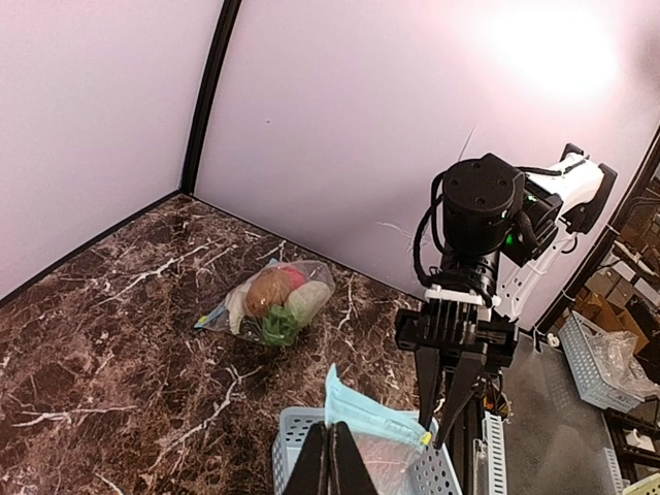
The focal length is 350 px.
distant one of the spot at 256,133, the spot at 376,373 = spot at 256,133
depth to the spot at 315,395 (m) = 0.49
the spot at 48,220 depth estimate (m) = 0.47
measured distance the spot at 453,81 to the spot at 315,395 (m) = 0.64
